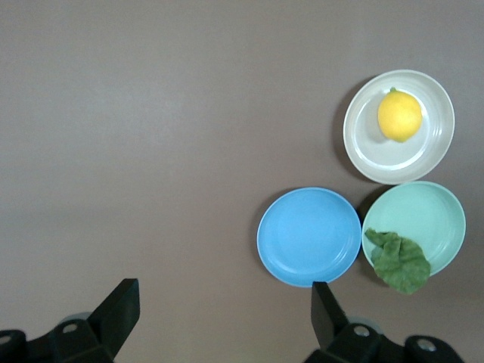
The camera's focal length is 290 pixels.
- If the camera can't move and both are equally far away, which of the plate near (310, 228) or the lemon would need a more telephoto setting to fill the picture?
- the lemon
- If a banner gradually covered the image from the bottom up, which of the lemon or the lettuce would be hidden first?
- the lettuce
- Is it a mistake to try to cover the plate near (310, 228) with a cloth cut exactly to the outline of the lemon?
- yes
